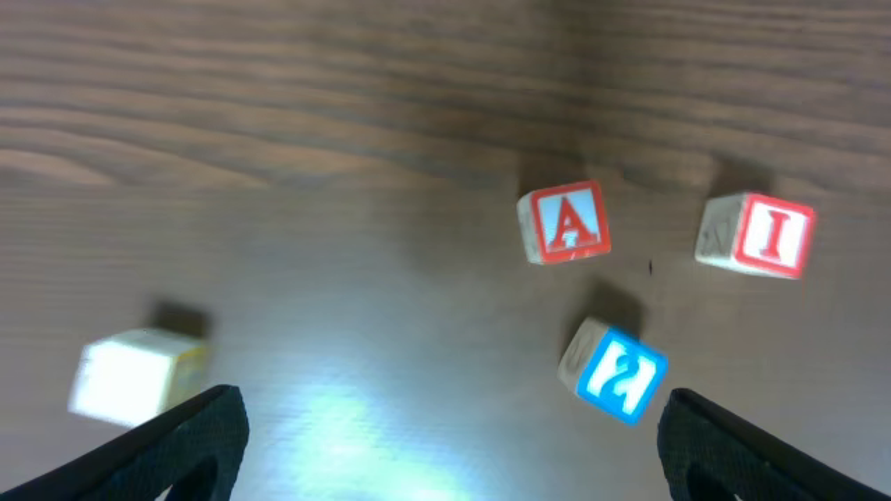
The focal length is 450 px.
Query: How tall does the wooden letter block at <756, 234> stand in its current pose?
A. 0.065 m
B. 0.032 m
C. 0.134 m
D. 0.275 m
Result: B
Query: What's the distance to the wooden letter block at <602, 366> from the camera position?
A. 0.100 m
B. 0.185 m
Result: B
